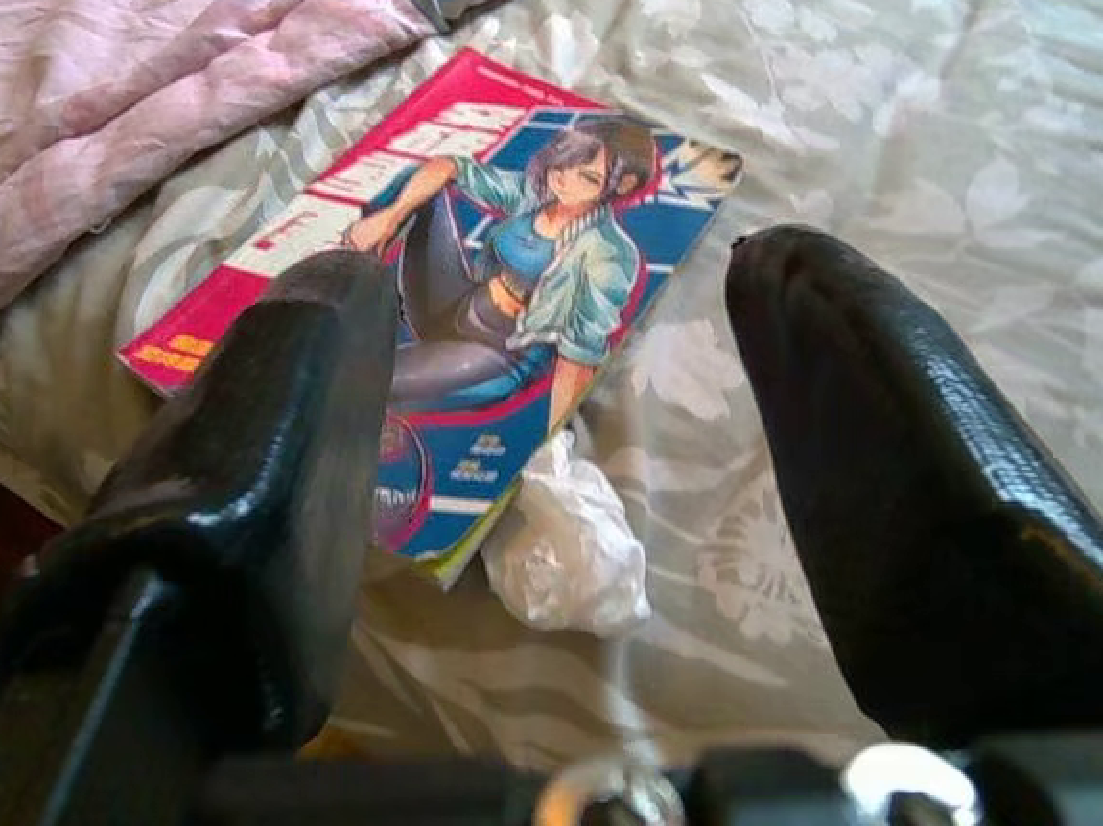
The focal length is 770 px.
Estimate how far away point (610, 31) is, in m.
0.387
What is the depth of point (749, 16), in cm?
39.9
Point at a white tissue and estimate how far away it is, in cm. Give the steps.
Pixel: (568, 568)
Endpoints: (519, 495), (625, 631)
Apparent size = sqrt((625 - 519)^2 + (631 - 495)^2) = 172 px
True size ≈ 5.1 cm
Depth = focal length * true size / apparent size = 770 * 5.1 / 172 = 22.8 cm
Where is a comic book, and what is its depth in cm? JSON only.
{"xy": [530, 211], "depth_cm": 30.5}
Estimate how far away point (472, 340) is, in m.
0.273
